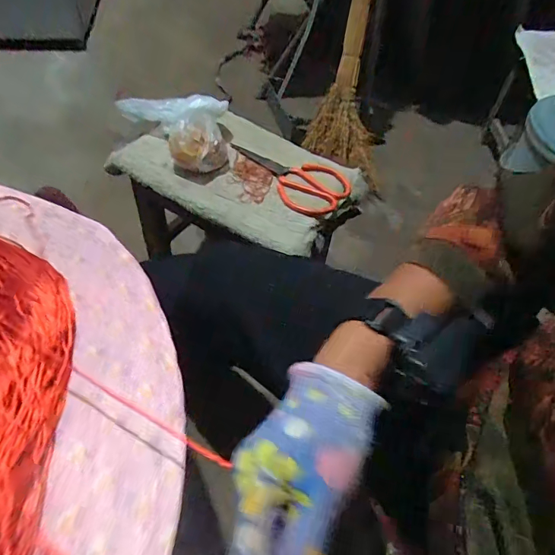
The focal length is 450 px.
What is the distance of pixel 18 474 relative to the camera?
33.9 centimetres

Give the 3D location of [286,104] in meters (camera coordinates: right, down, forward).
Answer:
(0.026, -0.505, 1.310)

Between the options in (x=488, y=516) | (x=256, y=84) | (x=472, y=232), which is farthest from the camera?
(x=256, y=84)

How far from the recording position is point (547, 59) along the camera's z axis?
0.95m

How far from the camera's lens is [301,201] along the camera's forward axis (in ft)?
2.07

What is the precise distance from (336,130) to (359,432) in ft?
2.96

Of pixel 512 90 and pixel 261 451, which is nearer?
pixel 261 451

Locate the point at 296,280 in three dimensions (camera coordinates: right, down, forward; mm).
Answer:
(27, 4, 629)

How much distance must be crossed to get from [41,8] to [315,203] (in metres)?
1.21

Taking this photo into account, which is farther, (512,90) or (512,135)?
(512,135)

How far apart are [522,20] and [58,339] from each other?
3.698 ft

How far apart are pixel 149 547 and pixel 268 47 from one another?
4.853ft

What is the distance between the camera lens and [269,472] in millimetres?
244

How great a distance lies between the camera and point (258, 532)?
23.5 cm

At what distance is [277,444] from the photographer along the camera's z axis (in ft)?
0.82

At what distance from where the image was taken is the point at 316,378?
272 millimetres

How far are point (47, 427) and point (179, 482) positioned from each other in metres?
0.12

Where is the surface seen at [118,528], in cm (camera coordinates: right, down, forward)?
(-11.8, 18.7, 33.5)

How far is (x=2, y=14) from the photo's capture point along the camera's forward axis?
134.5 centimetres

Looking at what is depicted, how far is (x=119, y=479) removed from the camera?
14.07 inches

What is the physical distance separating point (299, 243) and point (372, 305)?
143mm

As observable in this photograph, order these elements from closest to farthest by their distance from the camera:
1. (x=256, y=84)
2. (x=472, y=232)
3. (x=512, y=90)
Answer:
(x=472, y=232)
(x=512, y=90)
(x=256, y=84)

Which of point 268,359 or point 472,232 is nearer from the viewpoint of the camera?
point 472,232
